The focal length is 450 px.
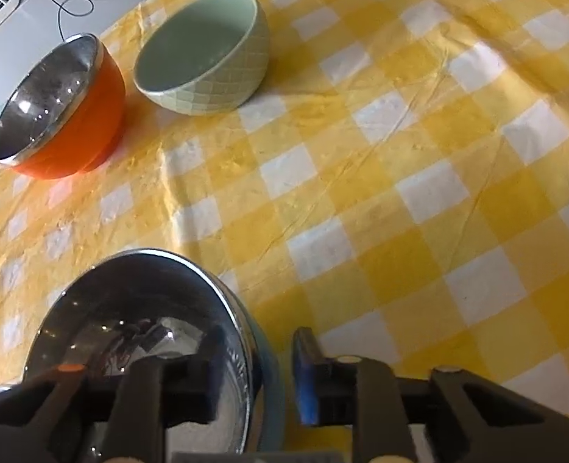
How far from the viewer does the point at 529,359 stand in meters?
0.161

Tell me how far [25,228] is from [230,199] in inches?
8.49

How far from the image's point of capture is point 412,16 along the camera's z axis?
0.879 feet

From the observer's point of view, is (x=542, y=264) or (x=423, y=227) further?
(x=423, y=227)

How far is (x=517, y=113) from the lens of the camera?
0.208 m

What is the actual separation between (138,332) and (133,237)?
0.115 m

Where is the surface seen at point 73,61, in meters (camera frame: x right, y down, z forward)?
(-0.172, -0.140, 0.329)

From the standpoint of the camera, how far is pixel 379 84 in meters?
0.255

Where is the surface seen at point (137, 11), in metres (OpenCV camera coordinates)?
(-0.159, -0.244, 0.446)

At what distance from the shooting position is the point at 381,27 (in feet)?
0.903

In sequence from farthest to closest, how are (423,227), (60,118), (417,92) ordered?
(60,118) → (417,92) → (423,227)

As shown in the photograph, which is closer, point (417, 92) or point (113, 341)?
point (113, 341)

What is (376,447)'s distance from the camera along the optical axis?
0.063m

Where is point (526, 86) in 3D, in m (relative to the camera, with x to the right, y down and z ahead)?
(0.129, -0.076, 0.210)

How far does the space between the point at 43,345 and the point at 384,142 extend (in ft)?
0.636

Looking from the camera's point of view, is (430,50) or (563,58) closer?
(563,58)

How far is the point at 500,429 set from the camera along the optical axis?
0.208 feet

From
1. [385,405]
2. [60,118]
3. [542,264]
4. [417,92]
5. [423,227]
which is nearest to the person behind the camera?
[385,405]

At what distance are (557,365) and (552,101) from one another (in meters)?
0.131

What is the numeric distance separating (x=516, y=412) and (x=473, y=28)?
242 mm

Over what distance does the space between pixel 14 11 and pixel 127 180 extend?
1317 millimetres

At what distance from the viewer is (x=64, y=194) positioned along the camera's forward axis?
13.62 inches

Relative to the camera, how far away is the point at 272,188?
255 mm
